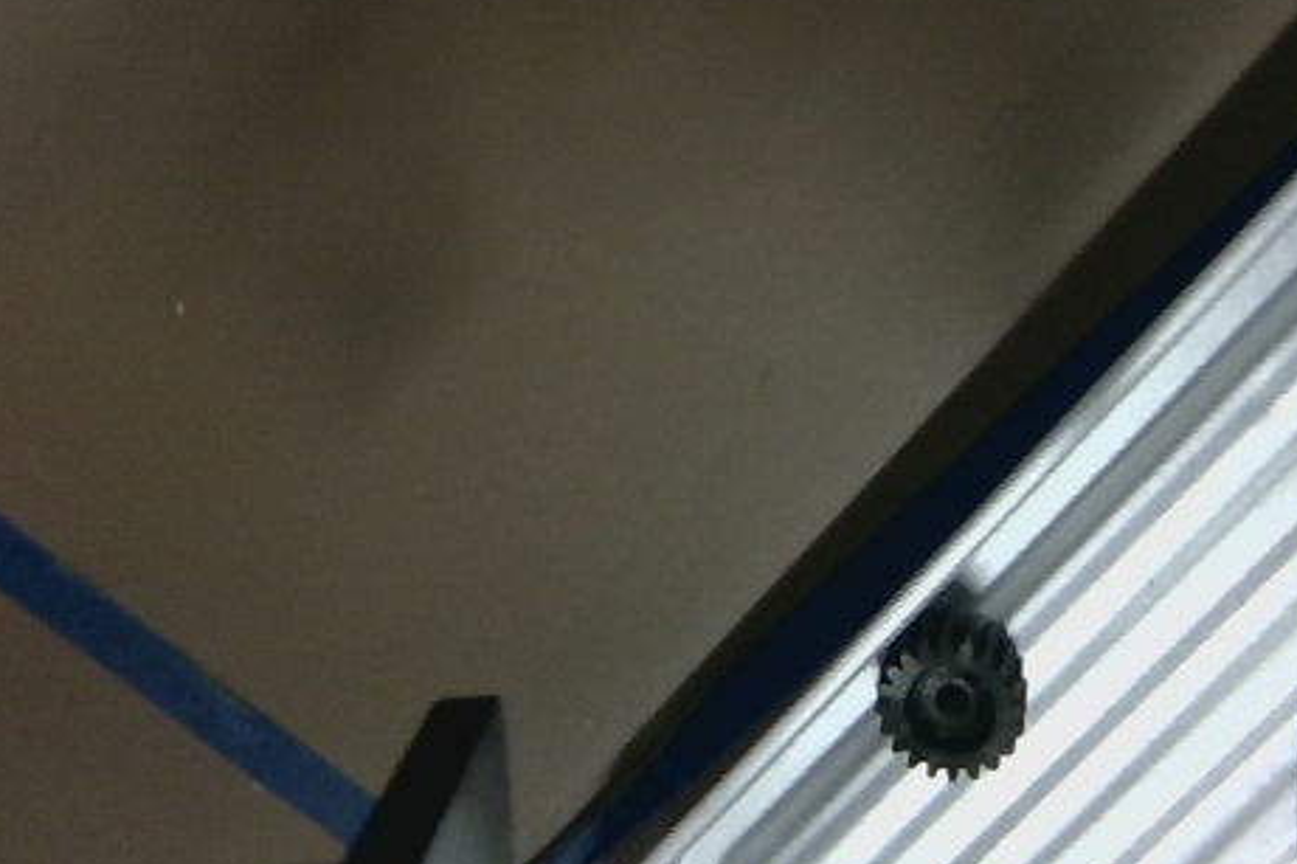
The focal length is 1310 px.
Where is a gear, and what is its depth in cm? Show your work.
Location: (952, 679)
Endpoints: (927, 766), (978, 614)
Apparent span = √((978 - 927)² + (766 - 614)²) = 160 px
True span ≈ 2.3 cm
Depth = focal length · true span / apparent span = 1310 · 2.3 / 160 = 18.8 cm
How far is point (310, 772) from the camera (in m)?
0.206
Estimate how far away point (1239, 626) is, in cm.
19.9
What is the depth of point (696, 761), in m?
0.206
